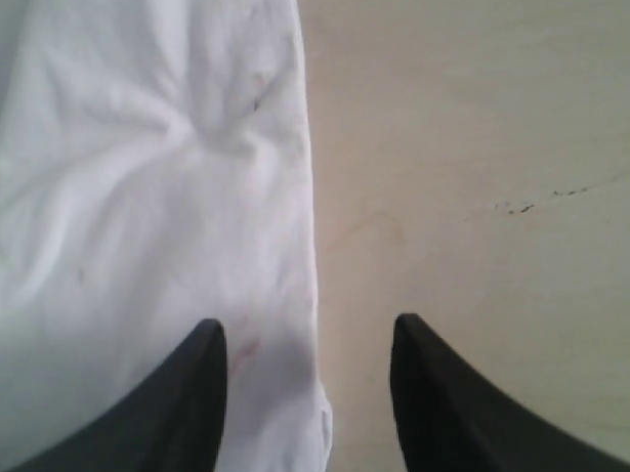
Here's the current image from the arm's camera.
For this image, determine the depth of pixel 57,11.
Answer:
The distance between the lens and pixel 57,11 is 16.9 centimeters.
Estimate depth: pixel 629,290.
Answer:
From the viewpoint of this photo, pixel 629,290 is 15.8 centimeters away.
How far does pixel 132,362 lie from the point of view of this shot?
Answer:
In camera coordinates, pixel 132,362 has a depth of 14.8 centimeters.
Now find how far pixel 387,426 is from pixel 57,11.
Answer:
The straight-line distance between pixel 57,11 and pixel 387,426 is 17.7 centimeters.
Tell me the distance from the viewpoint to pixel 560,213.
Answer:
Seen from the camera, pixel 560,213 lies at a depth of 16.2 centimeters.
camera to pixel 70,192 distance pls
Answer:
The range from the camera to pixel 70,192 is 16.7 centimeters.
